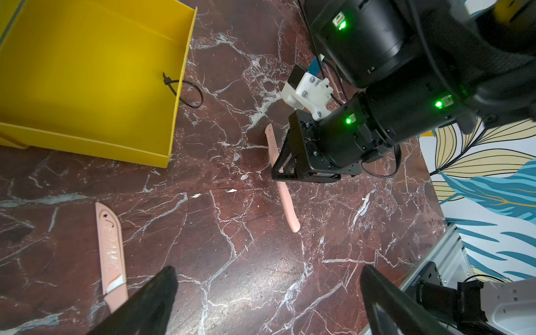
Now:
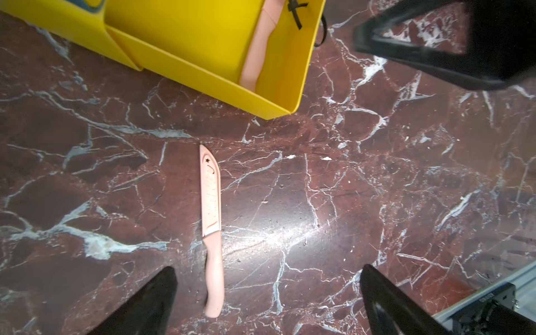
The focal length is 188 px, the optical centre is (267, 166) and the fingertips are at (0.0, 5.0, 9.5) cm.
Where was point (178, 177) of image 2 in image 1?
[72, 239]
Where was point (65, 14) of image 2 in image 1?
out of view
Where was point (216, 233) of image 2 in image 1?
[119, 288]
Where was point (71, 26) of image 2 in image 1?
out of view
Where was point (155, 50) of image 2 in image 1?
[31, 130]
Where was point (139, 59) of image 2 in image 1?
[19, 139]
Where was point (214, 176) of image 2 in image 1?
[114, 228]
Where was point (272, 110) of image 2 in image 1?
[157, 158]
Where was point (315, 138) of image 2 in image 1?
[217, 175]
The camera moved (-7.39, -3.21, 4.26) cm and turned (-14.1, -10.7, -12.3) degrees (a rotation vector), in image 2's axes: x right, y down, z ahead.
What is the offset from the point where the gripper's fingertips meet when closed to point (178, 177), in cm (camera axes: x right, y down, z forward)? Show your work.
Same point in image 1: (72, 239)
Lens distortion: small
Without the rotation = (72, 239) rotated by (14.1, 10.7, 12.3) degrees = (134, 152)
Shift in x = 134 - 178 = -44 px
Pixels from centre = 134 - 267 = -133 px
Depth = (focal length * move right - pixels from centre * move ahead) / shift = (188 * (-7.39) - (-133) * 4.26) / (-44) = (-1389.32 - (-566.58)) / (-44) = -822.74 / (-44) = 18.7 cm
Right of the camera = (x - centre x) * depth / focal length = (178 - 267) * 18.7 / 188 = -8.9 cm
Down from the camera = (y - centre y) * depth / focal length = (177 - 166) * 18.7 / 188 = 1.1 cm
Offset = (right, down, depth) - fingertips = (-8.9, 1.1, 18.7) - (0.0, 5.0, 9.5) = (-8.9, -3.9, 9.2) cm
Between the fingers? no
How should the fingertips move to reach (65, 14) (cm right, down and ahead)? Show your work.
Same point in image 1: out of view, so can't triangulate
Estimated depth ~ 9.5 cm
Right of the camera ~ -10.2 cm
Down from the camera ~ -7.2 cm
Offset = (right, down, depth) - fingertips = (-10.2, -7.2, 9.5) - (0.0, 5.0, 9.5) = (-10.2, -12.2, 0.0) cm
Between the fingers? no
